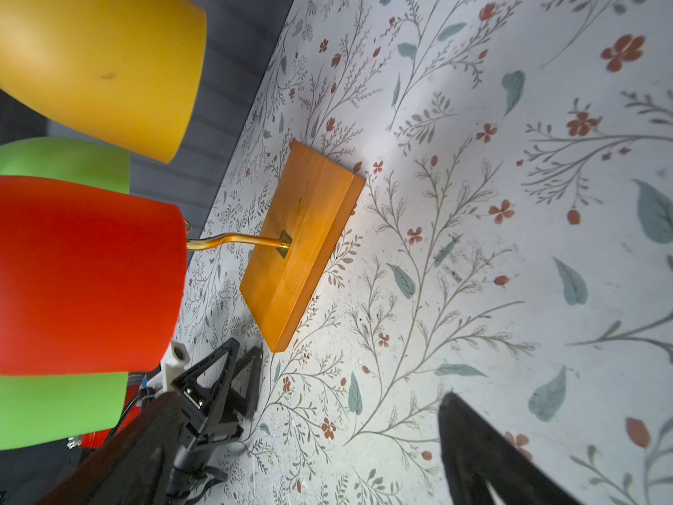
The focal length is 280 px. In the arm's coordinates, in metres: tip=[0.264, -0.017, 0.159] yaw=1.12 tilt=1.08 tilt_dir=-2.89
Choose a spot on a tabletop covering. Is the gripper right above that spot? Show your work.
Tabletop covering: pixel (524, 281)
Spot straight below the gripper: (478, 367)
Gap right in the image ~ 0.034 m
Gap up in the image ~ 0.050 m
Image right, in the arm's axes = (cos(yaw), sin(yaw)) = (cos(1.12), sin(1.12)) = (0.436, 0.900)
Image up, in the arm's axes = (-sin(yaw), cos(yaw)) = (-0.900, 0.436)
Move = gap right * image right + gap up * image up = 0.034 * (0.436, 0.900) + 0.050 * (-0.900, 0.436) = (-0.030, 0.052) m
Goal = tip + move = (0.264, -0.017) + (-0.030, 0.052) = (0.234, 0.035) m
Length of the move = sqrt((-0.030)**2 + 0.052**2) = 0.060 m
Lined up (within 0.02 m)? 0.060 >= 0.02, so no
